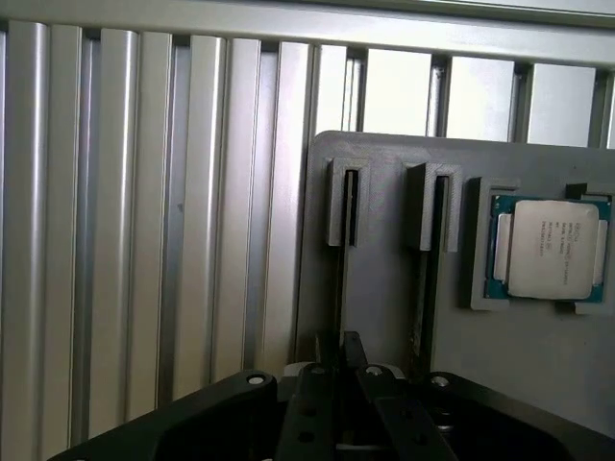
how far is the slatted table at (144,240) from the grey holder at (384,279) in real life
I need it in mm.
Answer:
Just about 112 millimetres.
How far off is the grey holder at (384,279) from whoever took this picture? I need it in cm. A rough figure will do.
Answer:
Depth: 17 centimetres.
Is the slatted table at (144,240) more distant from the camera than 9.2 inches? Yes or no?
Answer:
no
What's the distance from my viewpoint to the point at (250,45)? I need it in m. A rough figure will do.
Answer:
Depth: 0.17 metres.
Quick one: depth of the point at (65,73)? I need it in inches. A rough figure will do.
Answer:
7 inches, roughly.
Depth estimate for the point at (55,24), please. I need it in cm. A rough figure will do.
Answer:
I'd estimate 17 centimetres.
